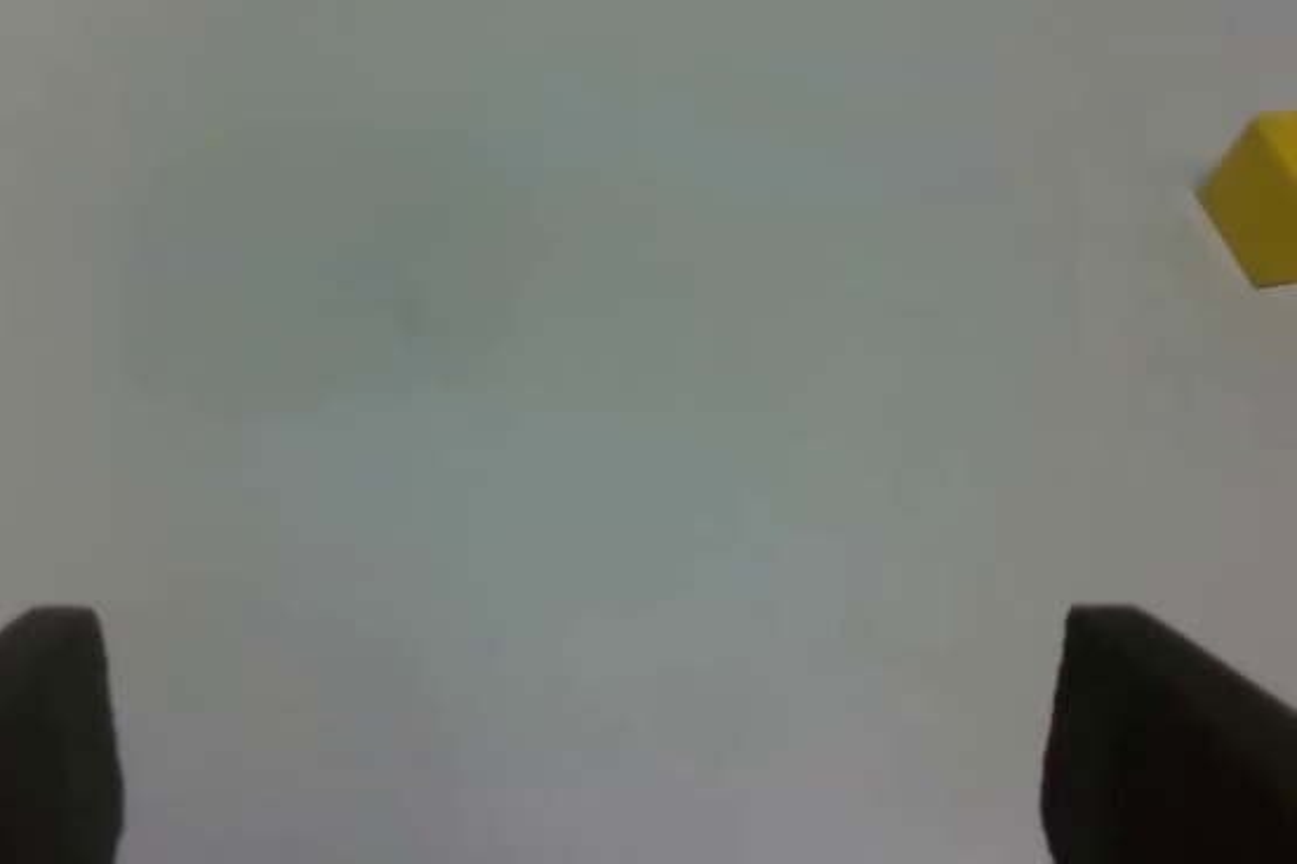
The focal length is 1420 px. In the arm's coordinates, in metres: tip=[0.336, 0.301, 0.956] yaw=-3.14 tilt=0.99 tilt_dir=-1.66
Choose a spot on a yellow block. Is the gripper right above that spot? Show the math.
Yellow block: at (1246, 194)
Going straight down, the gripper lands: below the image
Error right in the image ≈ 0.235 m
Error up in the image ≈ 0.225 m
Image right, in the arm's axes = (cos(yaw), sin(yaw)) = (cos(-3.14), sin(-3.14)) = (-1.000, -0.002)
Image up, in the arm's axes = (-sin(yaw), cos(yaw)) = (0.002, -1.000)
Move = error right * image right + error up * image up = 0.235 * (-1.000, -0.002) + 0.225 * (0.002, -1.000) = (-0.235, -0.225) m
New position = tip + move = (0.336, 0.301) + (-0.235, -0.225) = (0.101, 0.076) m
Length of the move = sqrt((-0.235)^2 + (-0.225)^2) = 0.325 m
Lined up (within 0.02 m)? 0.325 >= 0.02, so no
